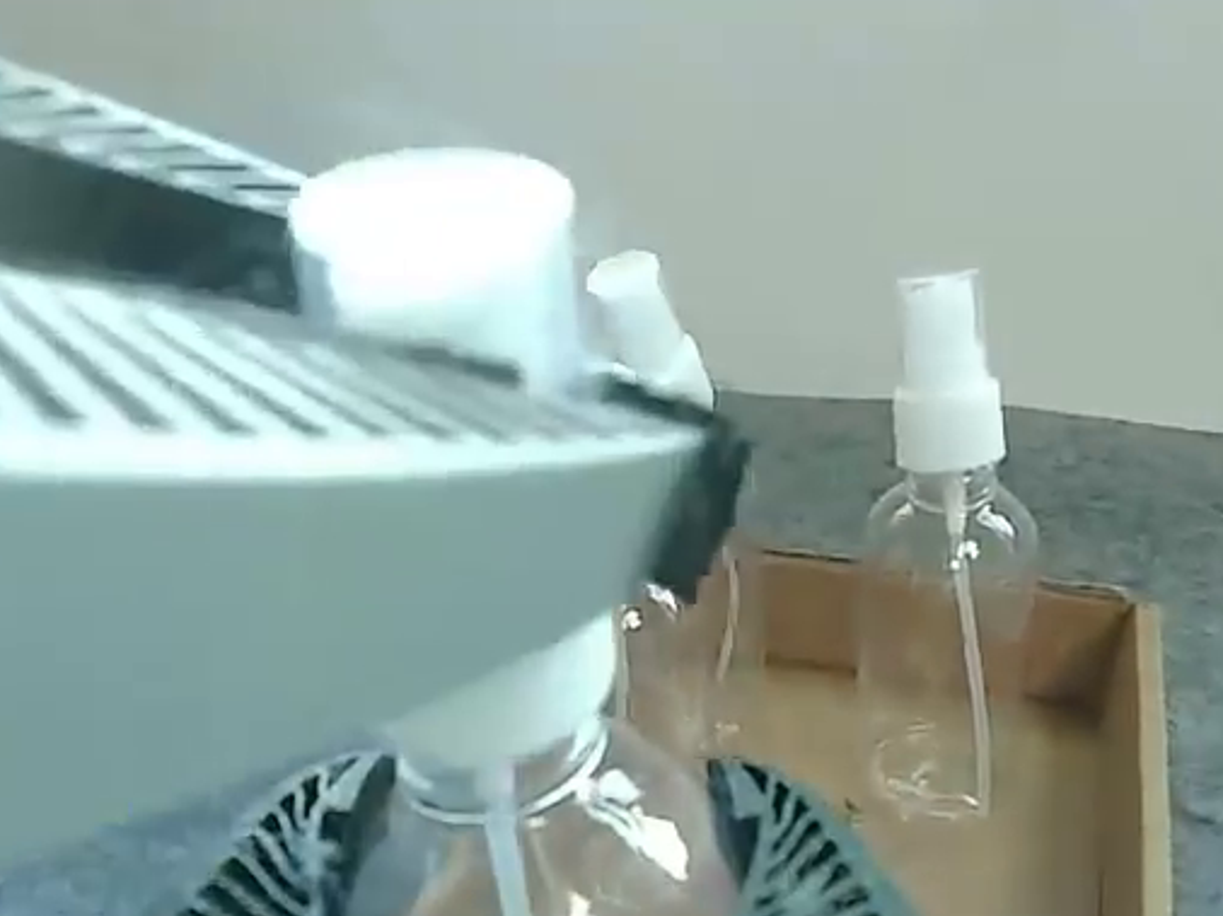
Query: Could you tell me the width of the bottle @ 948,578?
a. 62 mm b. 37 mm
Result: b
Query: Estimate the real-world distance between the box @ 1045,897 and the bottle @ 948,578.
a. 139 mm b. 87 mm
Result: b
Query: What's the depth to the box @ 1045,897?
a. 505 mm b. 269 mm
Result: b
